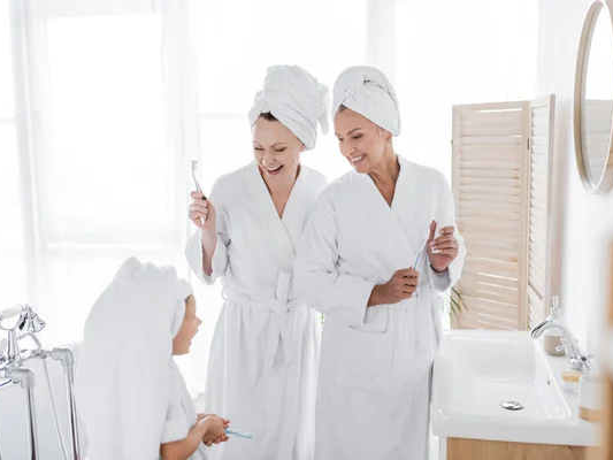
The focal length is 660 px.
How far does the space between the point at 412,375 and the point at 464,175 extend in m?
1.15

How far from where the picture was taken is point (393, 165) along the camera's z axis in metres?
1.98

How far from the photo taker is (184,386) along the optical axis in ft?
5.30

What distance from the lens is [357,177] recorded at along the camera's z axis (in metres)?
1.97

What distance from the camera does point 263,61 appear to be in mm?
3214

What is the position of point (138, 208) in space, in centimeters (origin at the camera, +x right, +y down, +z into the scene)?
(-88, -11, 346)

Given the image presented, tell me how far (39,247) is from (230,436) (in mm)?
1974

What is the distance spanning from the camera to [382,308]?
74.4 inches

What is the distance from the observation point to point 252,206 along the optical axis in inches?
84.9

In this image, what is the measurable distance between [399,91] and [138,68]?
1312 millimetres

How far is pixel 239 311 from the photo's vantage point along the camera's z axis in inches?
84.4

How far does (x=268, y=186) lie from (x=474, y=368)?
2.87 feet

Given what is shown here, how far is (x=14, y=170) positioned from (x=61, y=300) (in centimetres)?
75

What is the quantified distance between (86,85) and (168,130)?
1.70ft

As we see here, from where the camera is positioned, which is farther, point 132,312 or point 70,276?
point 70,276

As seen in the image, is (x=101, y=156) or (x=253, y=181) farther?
(x=101, y=156)

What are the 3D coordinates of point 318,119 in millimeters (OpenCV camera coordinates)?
(37, -354, 2109)

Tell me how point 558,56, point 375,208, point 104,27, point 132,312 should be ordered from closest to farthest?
1. point 132,312
2. point 375,208
3. point 558,56
4. point 104,27

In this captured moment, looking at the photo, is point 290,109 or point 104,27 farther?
point 104,27

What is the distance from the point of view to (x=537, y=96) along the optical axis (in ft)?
8.91

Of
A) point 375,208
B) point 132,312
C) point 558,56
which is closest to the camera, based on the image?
point 132,312

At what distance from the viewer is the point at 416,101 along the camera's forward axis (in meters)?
3.07

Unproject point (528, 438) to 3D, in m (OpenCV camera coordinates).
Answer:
(0.49, 0.46, 1.45)
